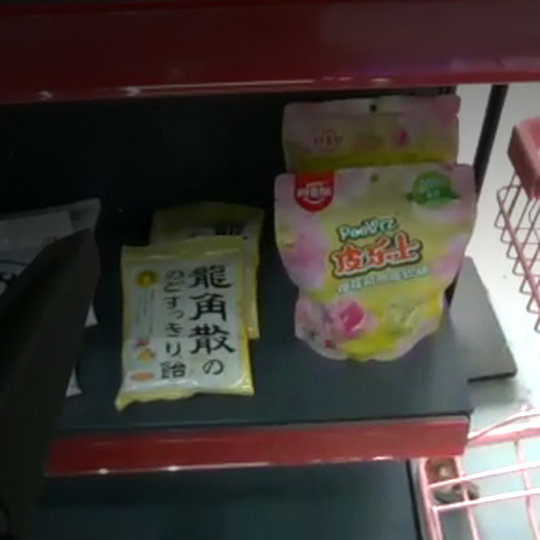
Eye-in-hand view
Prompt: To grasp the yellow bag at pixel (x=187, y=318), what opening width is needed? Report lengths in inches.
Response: Measured across, the yellow bag at pixel (x=187, y=318) comes to 4.6 inches.

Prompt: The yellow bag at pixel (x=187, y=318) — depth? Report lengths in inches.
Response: The yellow bag at pixel (x=187, y=318) is at a depth of 24.6 inches.

